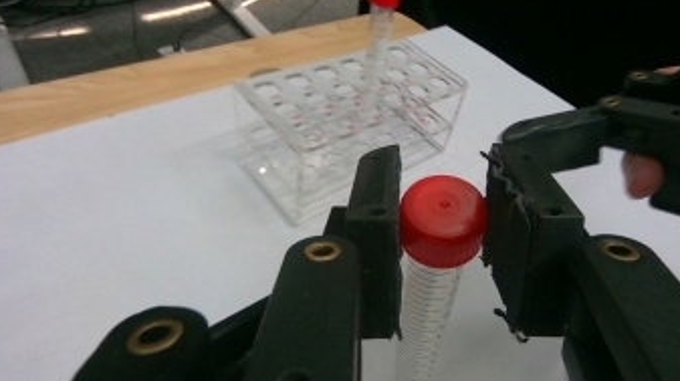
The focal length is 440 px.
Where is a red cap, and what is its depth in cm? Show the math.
Position in the image: (442, 204)
Opposite edges: (442, 176), (442, 267)
Span in pixels = 267 − 176 = 91 px
Real span ≈ 1.9 cm
Distance from the camera = focal length × real span / span in pixels = 440 × 1.9 / 91 = 9.2 cm
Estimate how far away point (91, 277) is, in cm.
25.0
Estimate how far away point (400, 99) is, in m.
0.321
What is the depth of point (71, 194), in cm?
28.7
